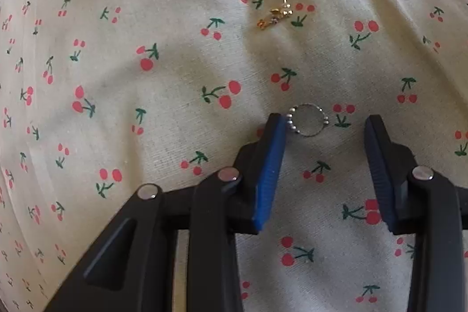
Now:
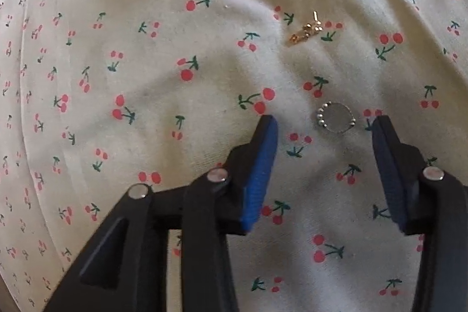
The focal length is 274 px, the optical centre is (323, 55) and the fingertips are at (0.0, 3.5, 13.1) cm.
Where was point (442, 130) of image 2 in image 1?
[420, 126]
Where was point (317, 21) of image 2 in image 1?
[287, 4]
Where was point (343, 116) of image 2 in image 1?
[311, 112]
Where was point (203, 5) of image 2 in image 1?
out of view
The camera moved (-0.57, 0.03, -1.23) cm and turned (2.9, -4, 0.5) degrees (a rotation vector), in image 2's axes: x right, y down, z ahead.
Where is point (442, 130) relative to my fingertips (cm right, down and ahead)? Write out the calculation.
In image 1: (420, 126)
Lens distortion: too large to triangulate
Depth ≈ 12.7 cm
Right of the camera ≈ 6.1 cm
Down from the camera ≈ 3.8 cm
Offset = (right, down, depth) - fingertips = (6.1, 3.8, 12.7) - (0.0, 3.5, 13.1) = (6.1, 0.3, -0.4) cm
Would closing now pinch that exact spot? no
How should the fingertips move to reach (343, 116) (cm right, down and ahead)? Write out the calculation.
In image 1: (311, 112)
Lens distortion: small
Corrected for the turn = (311, 112) rotated by (-2.9, 4, -0.5) degrees = (331, 127)
Parallax in x = 331 - 343 = -12 px
Pixels from centre = 331 - 323 = 8 px
Depth = (focal length * move right - pixels from centre * move ahead) / parallax = (274 * (-0.57) - 8 * (-1.23)) / (-12) = (-156.18 - (-9.84)) / (-12) = -146.34 / (-12) = 12.2 cm
Right of the camera = (x - centre x) * depth / focal length = (343 - 323) * 12.2 / 274 = 0.9 cm
Down from the camera = (y - centre y) * depth / focal length = (116 - 55) * 12.2 / 274 = 2.7 cm
Offset = (right, down, depth) - fingertips = (0.9, 2.7, 12.2) - (0.0, 3.5, 13.1) = (0.9, -0.8, -0.9) cm
Would closing now pinch that exact spot? yes
